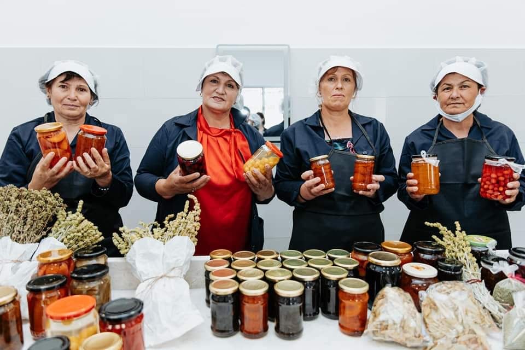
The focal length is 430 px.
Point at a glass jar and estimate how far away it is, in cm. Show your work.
Pixel: (43, 299)
Edges: (31, 335), (53, 274)
Apparent span = sqrt((53 - 31)^2 + (335 - 274)^2) = 65 px
Actual span ≈ 13.7 cm
Distance from the camera = focal length * actual span / apparent span = 430 * 13.7 / 65 = 90.6 cm
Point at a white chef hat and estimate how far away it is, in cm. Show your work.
Pixel: (69, 68)
Edges: (40, 76), (98, 77)
Apparent span = sqrt((98 - 40)^2 + (77 - 76)^2) = 58 px
Actual span ≈ 21.8 cm
Distance from the camera = focal length * actual span / apparent span = 430 * 21.8 / 58 = 161.6 cm
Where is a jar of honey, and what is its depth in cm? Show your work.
Pixel: (353, 306)
Edges: (353, 278), (353, 335)
Apparent span = 335 - 278 = 57 px
Actual span ≈ 12.6 cm
Distance from the camera = focal length * actual span / apparent span = 430 * 12.6 / 57 = 95.1 cm
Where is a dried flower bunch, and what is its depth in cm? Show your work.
Pixel: (165, 232)
Edges: (115, 243), (200, 216)
Apparent span = sqrt((200 - 115)^2 + (243 - 216)^2) = 89 px
Actual span ≈ 23.4 cm
Distance from the camera = focal length * actual span / apparent span = 430 * 23.4 / 89 = 113.1 cm
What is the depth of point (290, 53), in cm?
228.3
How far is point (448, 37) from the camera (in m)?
2.319
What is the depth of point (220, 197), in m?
1.644
